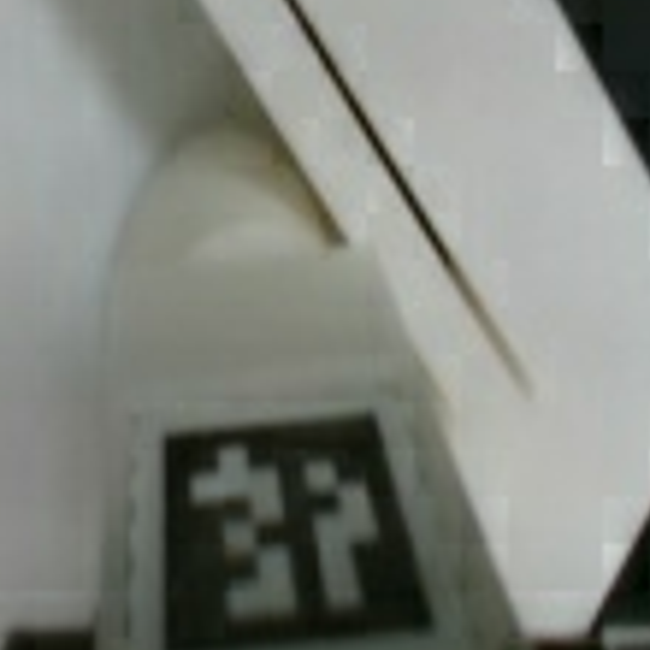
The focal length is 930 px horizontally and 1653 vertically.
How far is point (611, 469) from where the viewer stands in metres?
0.129

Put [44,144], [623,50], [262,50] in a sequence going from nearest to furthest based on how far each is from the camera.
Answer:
1. [262,50]
2. [44,144]
3. [623,50]

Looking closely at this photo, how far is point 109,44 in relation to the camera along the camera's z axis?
0.417 feet

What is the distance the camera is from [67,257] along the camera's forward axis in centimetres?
13.2

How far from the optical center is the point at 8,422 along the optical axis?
135mm

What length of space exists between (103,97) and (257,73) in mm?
31

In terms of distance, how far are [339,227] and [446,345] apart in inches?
0.65

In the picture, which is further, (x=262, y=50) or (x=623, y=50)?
(x=623, y=50)

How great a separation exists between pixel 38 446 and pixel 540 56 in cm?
7.8

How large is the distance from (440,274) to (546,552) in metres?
0.028

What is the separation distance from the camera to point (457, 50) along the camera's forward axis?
112mm

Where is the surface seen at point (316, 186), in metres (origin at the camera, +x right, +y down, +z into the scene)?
(-0.001, -0.009, 0.113)

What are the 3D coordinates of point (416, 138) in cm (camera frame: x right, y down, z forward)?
(1.1, -1.3, 11.3)

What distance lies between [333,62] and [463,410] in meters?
0.031

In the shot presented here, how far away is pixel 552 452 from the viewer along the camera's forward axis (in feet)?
0.415

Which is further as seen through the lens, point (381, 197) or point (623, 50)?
point (623, 50)

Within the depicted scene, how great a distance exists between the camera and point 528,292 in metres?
0.121

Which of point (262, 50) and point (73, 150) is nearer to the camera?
point (262, 50)

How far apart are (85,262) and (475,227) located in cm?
5.5

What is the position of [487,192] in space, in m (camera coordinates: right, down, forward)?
(0.020, -0.009, 0.117)

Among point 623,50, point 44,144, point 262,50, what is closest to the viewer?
point 262,50

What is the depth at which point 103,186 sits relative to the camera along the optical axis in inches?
5.16

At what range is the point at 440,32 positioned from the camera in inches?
4.36
